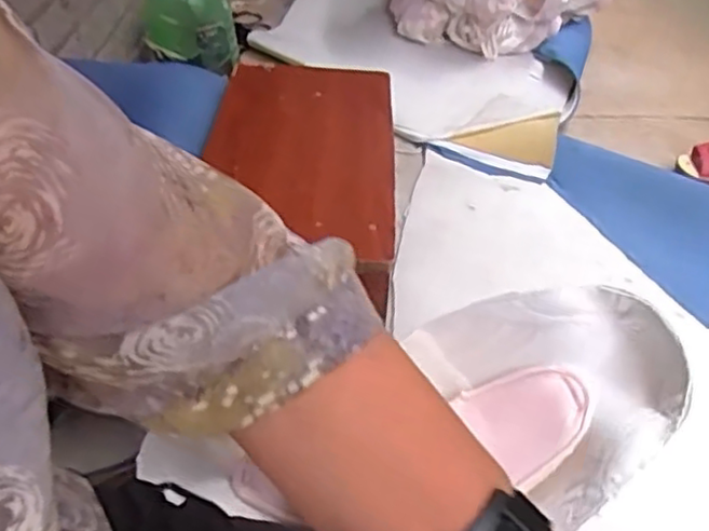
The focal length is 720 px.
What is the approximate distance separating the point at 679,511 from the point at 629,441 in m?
0.65

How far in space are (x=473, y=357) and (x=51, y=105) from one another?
1.058ft

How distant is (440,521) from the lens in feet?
0.89

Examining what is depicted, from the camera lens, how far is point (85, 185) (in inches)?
8.80

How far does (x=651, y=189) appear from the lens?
48.20 inches

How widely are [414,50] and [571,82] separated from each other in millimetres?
418

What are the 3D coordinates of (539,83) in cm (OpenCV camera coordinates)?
(40.5, -39.8, 152.4)

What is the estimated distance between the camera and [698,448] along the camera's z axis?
3.164ft

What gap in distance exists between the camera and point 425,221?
130.1cm

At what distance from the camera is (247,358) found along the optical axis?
0.912 ft

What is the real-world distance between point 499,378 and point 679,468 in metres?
0.65

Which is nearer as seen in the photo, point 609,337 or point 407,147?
point 609,337

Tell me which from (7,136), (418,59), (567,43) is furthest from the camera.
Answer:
(418,59)

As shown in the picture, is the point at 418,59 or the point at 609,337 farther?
the point at 418,59

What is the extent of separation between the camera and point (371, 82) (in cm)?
110.8

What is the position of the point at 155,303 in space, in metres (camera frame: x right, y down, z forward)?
(-0.065, 0.013, 0.251)

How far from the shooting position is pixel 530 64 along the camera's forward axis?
156.4cm

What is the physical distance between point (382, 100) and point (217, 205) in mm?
841

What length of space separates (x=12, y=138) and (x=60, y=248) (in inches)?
1.37

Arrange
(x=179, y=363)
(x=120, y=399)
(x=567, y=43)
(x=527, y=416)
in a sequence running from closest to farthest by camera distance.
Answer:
1. (x=179, y=363)
2. (x=120, y=399)
3. (x=527, y=416)
4. (x=567, y=43)

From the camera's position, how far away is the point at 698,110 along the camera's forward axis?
148.6cm

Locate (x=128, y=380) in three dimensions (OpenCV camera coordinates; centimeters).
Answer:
(-7.7, 4.0, 26.2)

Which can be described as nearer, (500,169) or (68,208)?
(68,208)
